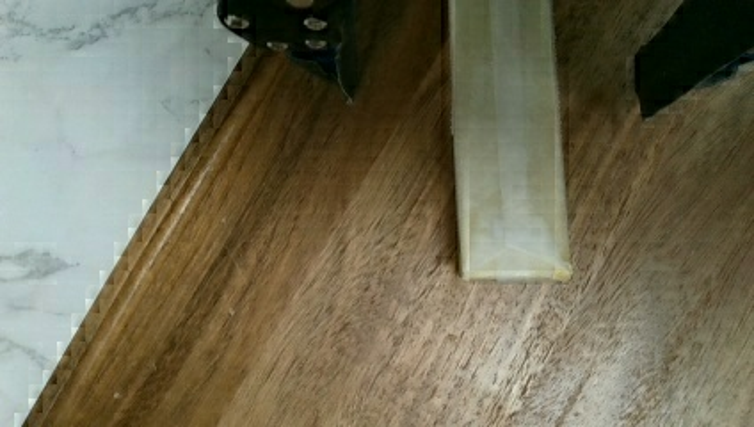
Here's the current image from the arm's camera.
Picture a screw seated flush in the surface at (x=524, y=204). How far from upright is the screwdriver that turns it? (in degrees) 2°.
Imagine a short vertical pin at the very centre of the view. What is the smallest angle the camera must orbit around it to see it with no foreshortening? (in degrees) 81°.
